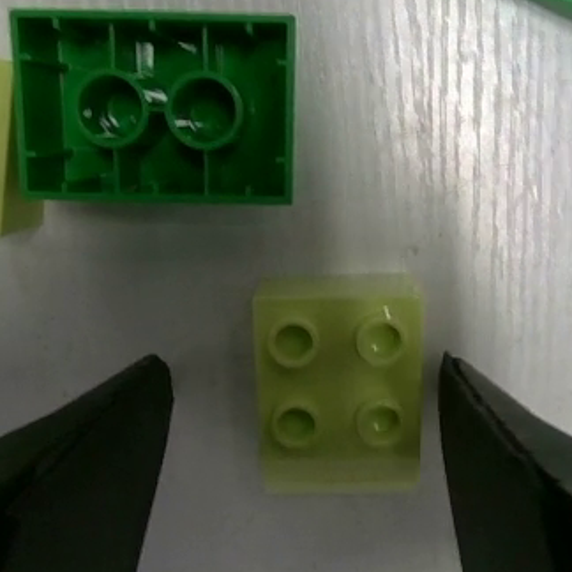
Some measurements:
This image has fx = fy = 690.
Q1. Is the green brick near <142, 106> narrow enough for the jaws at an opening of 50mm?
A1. yes

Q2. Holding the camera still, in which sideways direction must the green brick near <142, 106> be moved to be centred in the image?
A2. right

